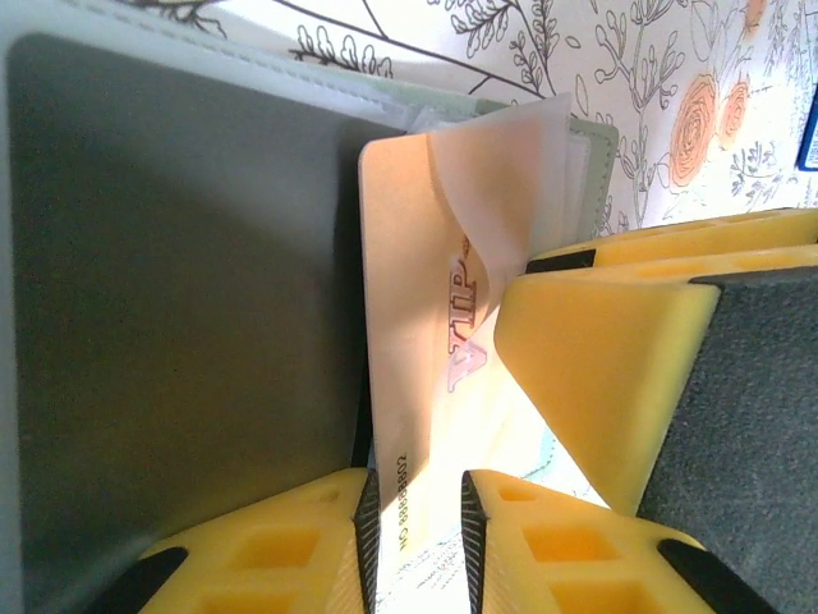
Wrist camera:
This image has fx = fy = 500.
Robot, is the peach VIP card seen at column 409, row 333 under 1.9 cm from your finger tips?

No.

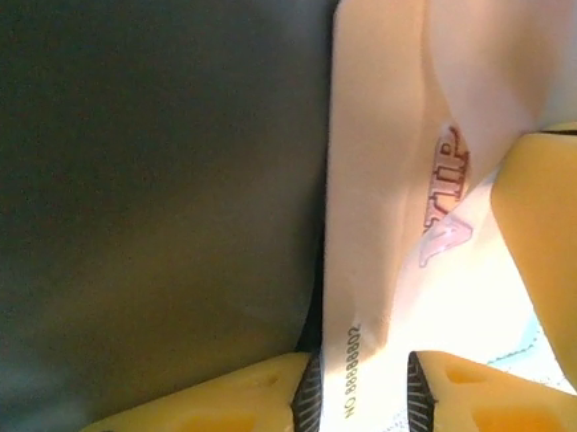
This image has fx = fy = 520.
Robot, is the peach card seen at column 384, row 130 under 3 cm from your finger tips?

No.

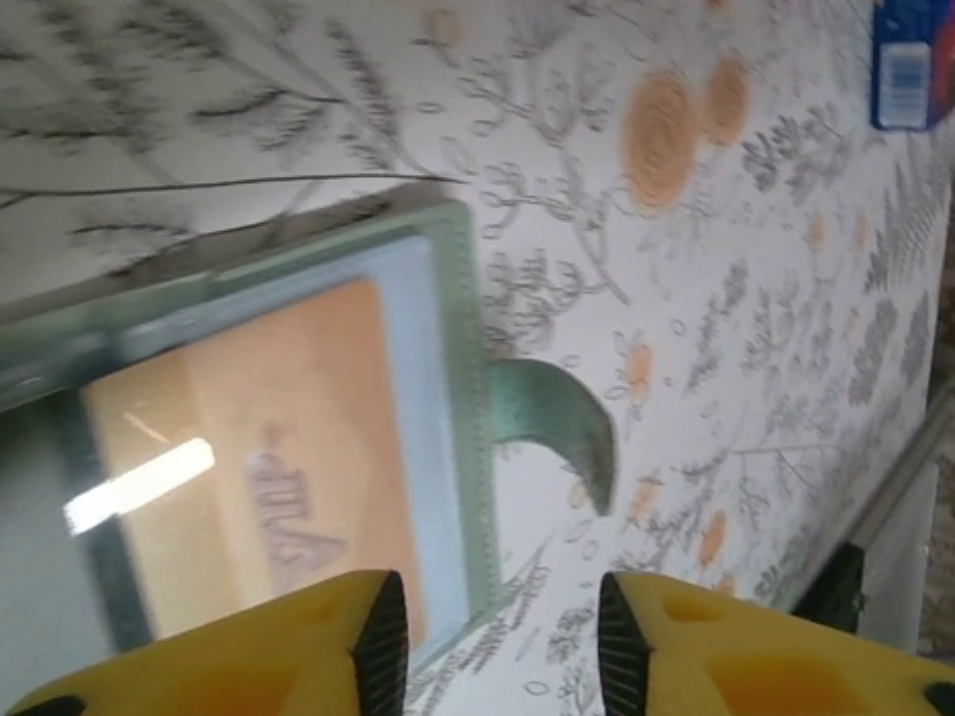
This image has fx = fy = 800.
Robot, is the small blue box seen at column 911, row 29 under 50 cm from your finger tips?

Yes.

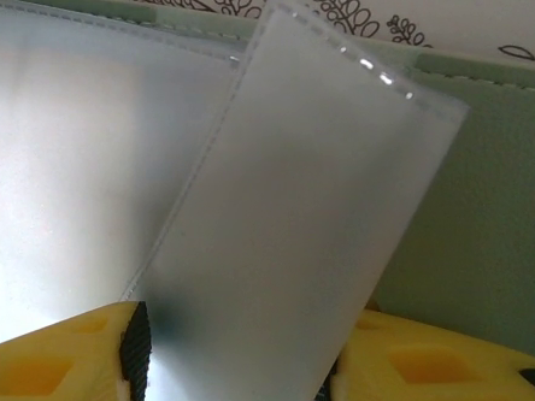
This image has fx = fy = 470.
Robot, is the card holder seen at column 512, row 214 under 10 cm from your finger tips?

Yes.

